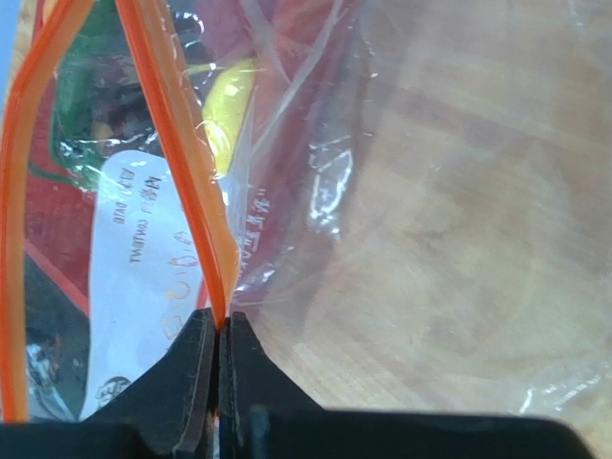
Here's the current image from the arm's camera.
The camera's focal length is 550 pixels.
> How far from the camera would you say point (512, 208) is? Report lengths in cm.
29.9cm.
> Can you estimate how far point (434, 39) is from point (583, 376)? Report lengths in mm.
191mm.
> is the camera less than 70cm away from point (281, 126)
Yes.
